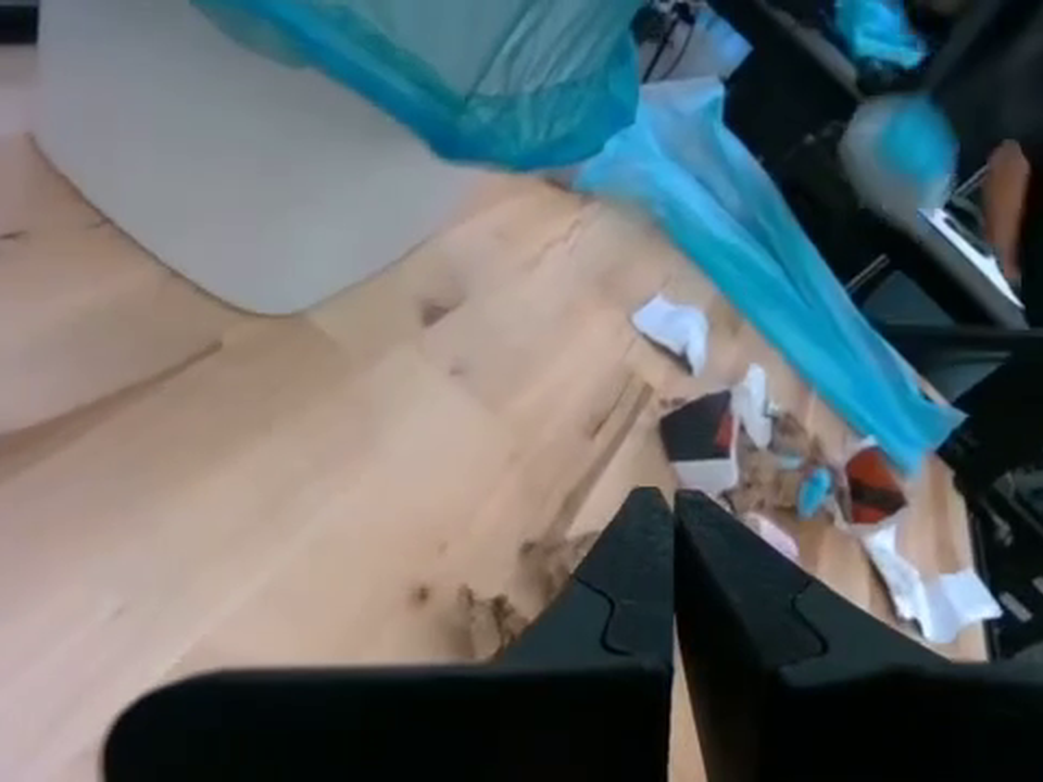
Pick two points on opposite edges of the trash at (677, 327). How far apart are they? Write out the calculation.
True size ≈ 5.8 cm
Endpoints: (648, 304), (705, 349)
Apparent size = √((705 − 648)² + (349 − 304)²) = 73 px
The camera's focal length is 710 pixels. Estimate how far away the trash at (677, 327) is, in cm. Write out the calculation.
Distance from the camera = focal length × true size / apparent size = 710 × 5.8 / 73 = 56.4 cm
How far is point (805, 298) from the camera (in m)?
0.717
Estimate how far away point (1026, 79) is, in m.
0.266
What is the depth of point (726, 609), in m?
0.071
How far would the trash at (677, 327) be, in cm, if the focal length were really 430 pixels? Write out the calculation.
Distance from the camera = focal length × true size / apparent size = 430 × 5.8 / 73 = 34.2 cm
